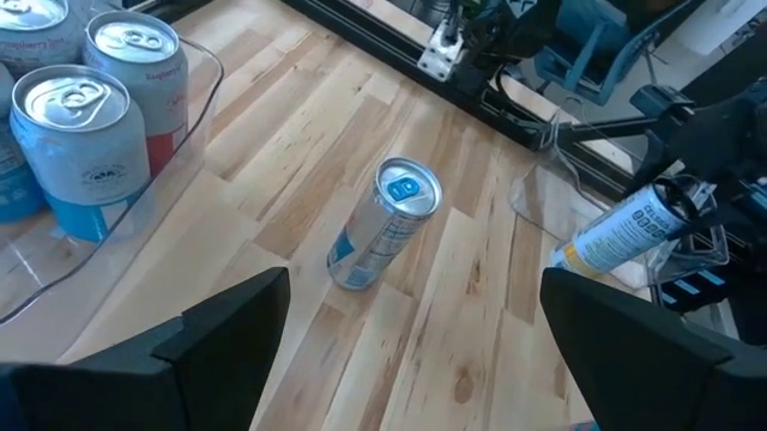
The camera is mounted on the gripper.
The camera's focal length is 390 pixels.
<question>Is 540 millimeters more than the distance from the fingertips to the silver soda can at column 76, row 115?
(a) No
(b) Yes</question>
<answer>(b)</answer>
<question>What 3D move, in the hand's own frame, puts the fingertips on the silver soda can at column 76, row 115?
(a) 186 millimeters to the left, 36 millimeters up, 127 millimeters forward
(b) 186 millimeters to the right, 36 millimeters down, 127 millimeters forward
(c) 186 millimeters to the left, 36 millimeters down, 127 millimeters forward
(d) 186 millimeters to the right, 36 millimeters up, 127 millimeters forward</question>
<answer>(a)</answer>
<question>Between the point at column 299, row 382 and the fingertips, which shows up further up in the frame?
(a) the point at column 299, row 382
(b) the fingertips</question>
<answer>(b)</answer>
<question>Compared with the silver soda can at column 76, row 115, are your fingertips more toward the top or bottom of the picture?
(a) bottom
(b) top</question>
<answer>(a)</answer>
